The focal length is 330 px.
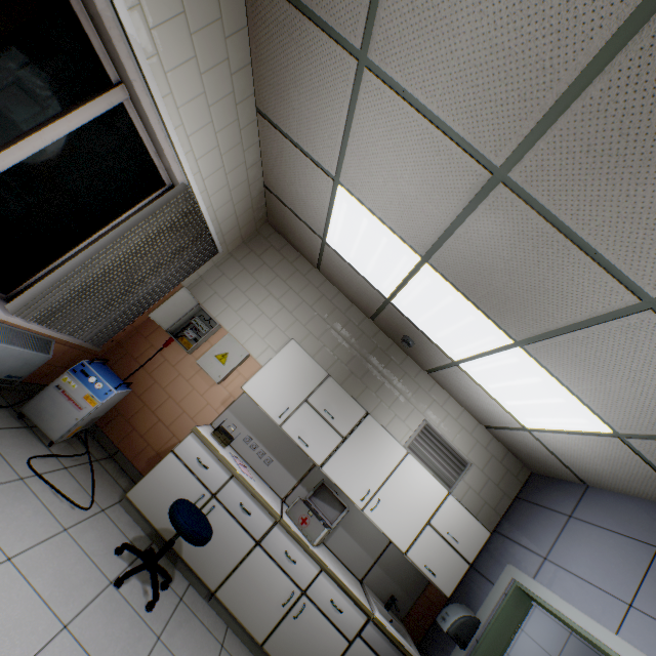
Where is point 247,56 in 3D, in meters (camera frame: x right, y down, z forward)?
(-0.61, -2.04, 2.47)

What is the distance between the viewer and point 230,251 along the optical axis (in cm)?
443

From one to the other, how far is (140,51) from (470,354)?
3.32 metres

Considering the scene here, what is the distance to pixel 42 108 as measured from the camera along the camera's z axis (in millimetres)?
1907

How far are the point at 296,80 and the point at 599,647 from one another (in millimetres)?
4599

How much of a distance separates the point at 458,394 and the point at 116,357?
165 inches

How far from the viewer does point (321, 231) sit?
3.63 meters

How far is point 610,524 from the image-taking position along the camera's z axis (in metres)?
2.91

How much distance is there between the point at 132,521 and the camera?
305 centimetres

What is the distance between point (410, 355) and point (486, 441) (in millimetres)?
1453

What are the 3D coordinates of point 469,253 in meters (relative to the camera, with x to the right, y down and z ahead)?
(0.99, -0.52, 2.29)

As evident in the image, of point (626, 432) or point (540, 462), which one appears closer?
point (626, 432)

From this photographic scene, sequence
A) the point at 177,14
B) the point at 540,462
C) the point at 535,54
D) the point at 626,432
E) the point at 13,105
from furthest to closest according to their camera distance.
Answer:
the point at 540,462
the point at 626,432
the point at 177,14
the point at 13,105
the point at 535,54

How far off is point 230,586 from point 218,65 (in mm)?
4289

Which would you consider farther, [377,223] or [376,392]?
[376,392]

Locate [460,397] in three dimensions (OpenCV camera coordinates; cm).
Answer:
(166, 86, 410)

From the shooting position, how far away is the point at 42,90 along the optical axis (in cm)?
185

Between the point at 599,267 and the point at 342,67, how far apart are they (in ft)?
6.01

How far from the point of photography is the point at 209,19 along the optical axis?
2072mm

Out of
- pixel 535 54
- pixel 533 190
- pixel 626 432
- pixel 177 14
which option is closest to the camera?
pixel 535 54

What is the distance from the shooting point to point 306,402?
364 centimetres

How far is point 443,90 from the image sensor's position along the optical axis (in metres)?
1.64

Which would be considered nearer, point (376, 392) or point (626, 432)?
point (626, 432)
